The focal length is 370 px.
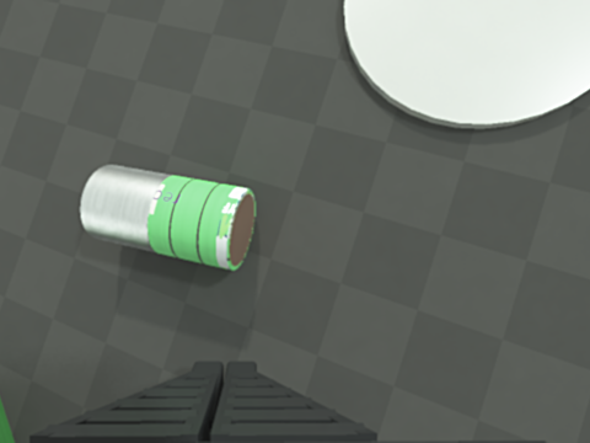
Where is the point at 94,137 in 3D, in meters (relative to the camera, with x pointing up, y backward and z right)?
(0.034, -0.140, -0.080)

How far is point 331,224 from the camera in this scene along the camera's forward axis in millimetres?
125

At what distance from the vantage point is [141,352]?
0.128 metres

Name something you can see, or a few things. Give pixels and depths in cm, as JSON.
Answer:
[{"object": "battery", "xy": [170, 214], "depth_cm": 10.5}]

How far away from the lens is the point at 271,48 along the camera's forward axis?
13.5 centimetres

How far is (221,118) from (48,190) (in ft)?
0.253

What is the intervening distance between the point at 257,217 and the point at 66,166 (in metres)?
0.082

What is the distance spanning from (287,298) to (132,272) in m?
0.059

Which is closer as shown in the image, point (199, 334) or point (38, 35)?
point (199, 334)

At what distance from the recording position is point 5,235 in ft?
0.462

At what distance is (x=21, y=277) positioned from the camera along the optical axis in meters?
0.138

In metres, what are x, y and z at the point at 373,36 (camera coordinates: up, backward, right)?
(0.062, -0.126, 0.026)

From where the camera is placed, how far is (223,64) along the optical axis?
5.37 inches

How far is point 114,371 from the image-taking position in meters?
0.129

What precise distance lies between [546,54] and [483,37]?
0.018 metres

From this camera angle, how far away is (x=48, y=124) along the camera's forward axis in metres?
0.144
